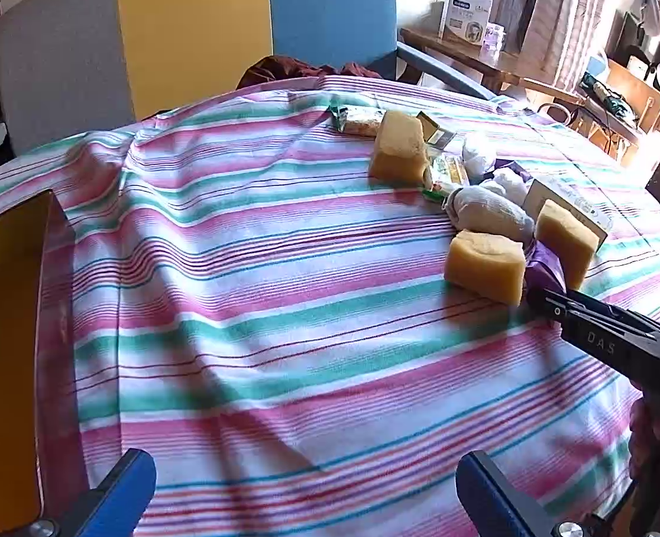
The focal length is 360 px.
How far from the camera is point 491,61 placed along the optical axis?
3.060ft

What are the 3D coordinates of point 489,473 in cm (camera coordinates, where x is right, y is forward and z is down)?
(4.7, 8.5, 5.6)

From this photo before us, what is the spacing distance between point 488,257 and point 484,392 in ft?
0.305

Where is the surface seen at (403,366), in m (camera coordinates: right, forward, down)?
(0.046, 0.215, 0.059)

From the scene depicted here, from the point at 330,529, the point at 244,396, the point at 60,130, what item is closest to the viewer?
the point at 330,529

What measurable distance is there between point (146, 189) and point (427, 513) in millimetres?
327

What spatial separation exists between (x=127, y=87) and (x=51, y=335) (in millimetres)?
859

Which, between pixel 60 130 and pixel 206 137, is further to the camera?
pixel 60 130

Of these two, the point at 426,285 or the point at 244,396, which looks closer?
the point at 244,396

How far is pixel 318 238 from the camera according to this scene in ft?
0.950

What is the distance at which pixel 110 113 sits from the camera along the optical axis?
30.59 inches

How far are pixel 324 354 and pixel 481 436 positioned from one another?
109 mm

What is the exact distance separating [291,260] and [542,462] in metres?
0.224

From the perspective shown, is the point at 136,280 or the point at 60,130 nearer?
the point at 136,280

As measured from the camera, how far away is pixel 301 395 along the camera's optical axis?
192 mm

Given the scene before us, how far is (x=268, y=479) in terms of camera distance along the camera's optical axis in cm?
16.1

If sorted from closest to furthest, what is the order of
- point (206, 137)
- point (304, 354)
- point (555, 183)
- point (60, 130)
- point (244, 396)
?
point (244, 396) < point (304, 354) < point (555, 183) < point (206, 137) < point (60, 130)

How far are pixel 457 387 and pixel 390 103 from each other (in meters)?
0.438

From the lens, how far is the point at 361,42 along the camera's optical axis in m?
0.904

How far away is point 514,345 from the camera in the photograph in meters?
0.237

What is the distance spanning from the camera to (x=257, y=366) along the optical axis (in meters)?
0.203

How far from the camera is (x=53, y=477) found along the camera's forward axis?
0.367 ft

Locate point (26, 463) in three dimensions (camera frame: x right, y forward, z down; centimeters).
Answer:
(-19.3, 14.4, 11.2)
